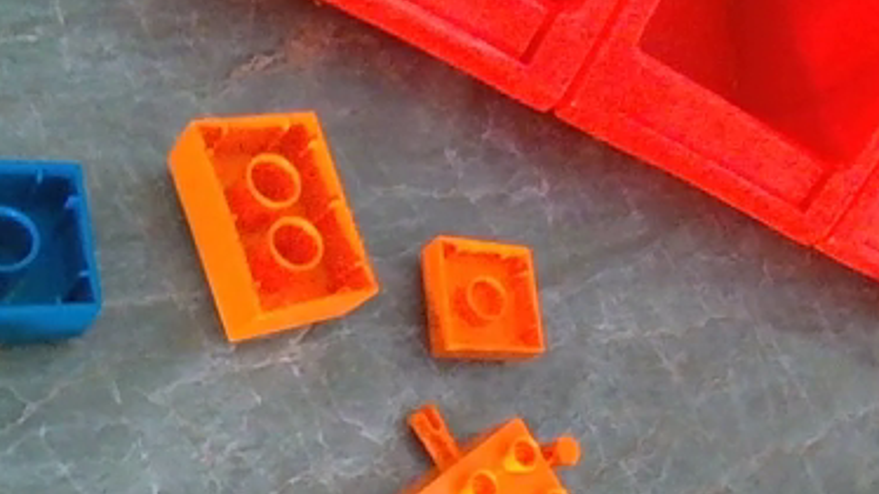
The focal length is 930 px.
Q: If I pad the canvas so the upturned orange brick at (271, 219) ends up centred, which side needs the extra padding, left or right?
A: Left
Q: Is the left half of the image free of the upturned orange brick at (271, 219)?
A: No
